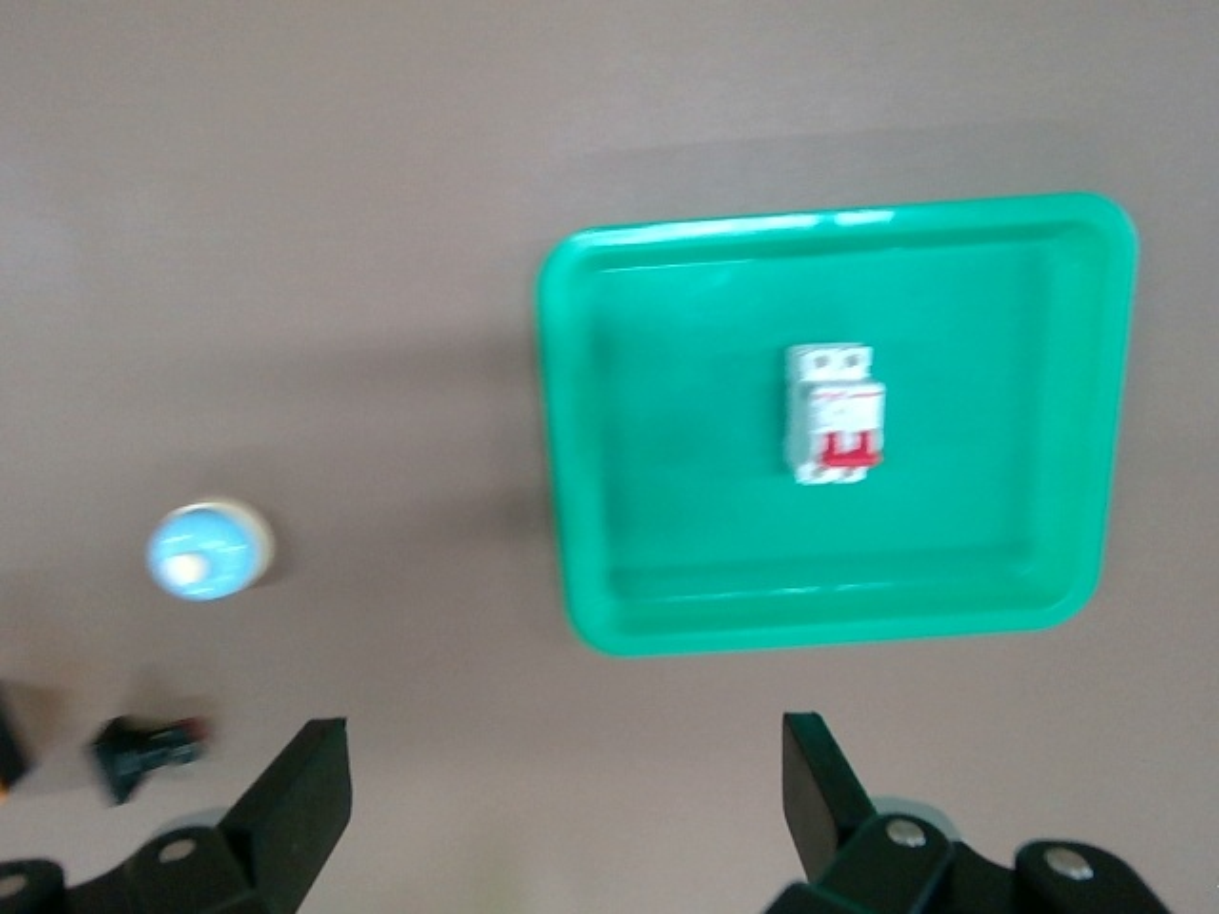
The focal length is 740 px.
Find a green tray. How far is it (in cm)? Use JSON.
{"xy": [629, 574], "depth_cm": 48.7}
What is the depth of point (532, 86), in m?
0.408
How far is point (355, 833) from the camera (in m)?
0.551
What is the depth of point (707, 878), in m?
0.559
